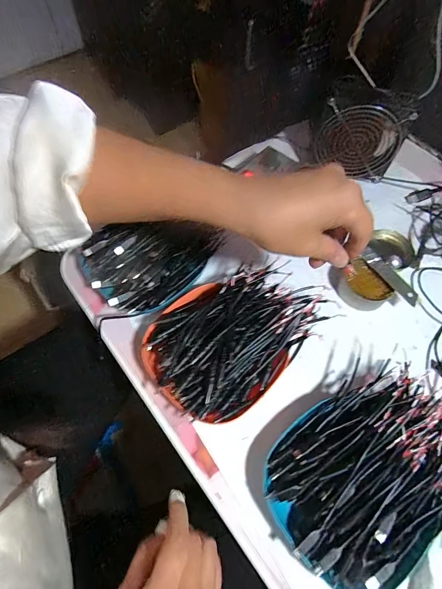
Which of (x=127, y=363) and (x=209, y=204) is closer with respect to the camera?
(x=209, y=204)

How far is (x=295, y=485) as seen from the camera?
299 millimetres

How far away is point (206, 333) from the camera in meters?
0.339

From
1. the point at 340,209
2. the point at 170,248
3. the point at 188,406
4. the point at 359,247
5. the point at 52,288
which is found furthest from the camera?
the point at 52,288

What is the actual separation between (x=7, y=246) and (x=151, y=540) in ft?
0.896

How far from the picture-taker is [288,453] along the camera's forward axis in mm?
305

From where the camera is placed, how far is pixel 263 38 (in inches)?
24.92

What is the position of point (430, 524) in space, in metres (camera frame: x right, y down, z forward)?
(0.177, 0.194, 0.280)

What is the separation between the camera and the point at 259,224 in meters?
0.242

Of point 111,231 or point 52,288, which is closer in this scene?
point 111,231

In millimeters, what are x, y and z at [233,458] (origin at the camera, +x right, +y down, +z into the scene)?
(13, 165, 333)

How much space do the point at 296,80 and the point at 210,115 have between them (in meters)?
0.213

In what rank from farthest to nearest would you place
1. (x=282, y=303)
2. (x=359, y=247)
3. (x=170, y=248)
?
(x=170, y=248) → (x=282, y=303) → (x=359, y=247)

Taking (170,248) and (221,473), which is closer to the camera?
(221,473)

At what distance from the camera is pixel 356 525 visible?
0.916ft

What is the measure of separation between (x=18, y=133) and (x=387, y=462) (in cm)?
38.0

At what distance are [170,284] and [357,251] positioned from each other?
20.4 cm

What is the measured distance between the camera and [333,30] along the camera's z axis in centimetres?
56.4

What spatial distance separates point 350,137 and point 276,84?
11.33 inches

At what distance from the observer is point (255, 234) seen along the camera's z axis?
0.811 ft

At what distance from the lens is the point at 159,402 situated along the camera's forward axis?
1.165ft

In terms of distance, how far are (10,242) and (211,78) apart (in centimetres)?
64.7

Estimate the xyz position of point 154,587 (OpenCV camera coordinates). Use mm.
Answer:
(-51, 225, 254)
